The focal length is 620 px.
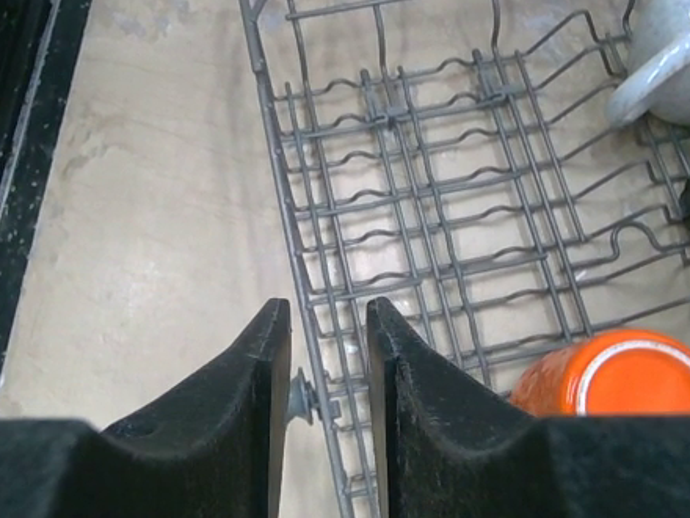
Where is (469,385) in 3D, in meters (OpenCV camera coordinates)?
(0.019, 0.019, 0.093)

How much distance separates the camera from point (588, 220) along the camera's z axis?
0.417 metres

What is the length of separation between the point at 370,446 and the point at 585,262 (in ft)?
0.598

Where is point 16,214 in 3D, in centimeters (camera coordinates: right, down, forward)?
(-23.8, -3.2, 43.7)

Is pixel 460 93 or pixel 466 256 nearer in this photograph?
pixel 466 256

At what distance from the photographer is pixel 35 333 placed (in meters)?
0.409

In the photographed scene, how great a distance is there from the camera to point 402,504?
3.06 inches

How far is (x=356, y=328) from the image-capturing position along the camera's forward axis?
0.397 meters

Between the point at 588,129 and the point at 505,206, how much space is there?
0.086 m

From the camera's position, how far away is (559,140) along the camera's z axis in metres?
0.434

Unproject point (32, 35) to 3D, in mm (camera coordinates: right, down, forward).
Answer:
(-248, -177, 475)

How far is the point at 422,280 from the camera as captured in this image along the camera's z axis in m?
0.407

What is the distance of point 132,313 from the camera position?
1.346ft

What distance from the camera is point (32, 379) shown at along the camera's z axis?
40.0 centimetres

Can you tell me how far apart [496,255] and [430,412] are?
338mm

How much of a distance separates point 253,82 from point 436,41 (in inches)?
5.59

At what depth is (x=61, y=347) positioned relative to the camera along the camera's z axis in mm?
405

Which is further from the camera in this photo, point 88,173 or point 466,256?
point 88,173

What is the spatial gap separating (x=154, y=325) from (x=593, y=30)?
1.249ft

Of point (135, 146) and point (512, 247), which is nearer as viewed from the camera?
point (512, 247)

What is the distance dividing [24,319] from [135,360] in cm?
8.5
